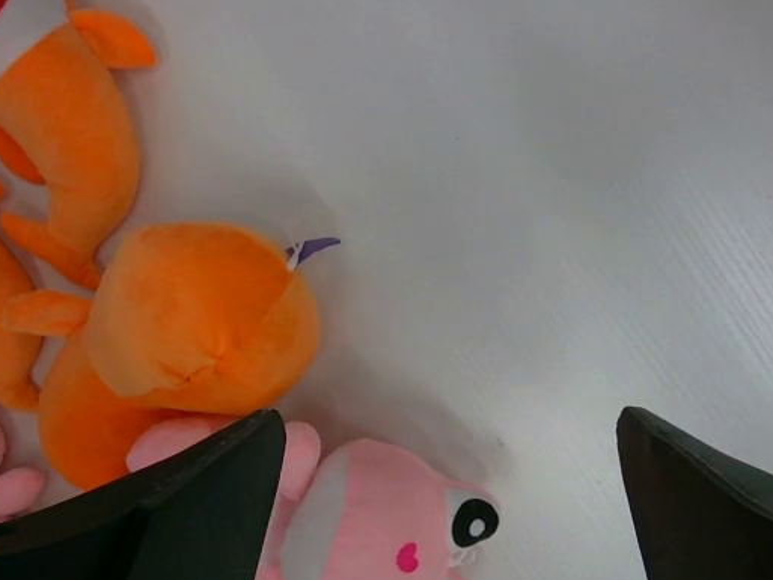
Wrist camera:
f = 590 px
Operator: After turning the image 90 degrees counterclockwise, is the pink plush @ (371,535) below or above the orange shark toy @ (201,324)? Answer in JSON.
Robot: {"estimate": "above"}
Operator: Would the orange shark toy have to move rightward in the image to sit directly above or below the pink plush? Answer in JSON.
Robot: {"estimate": "yes"}
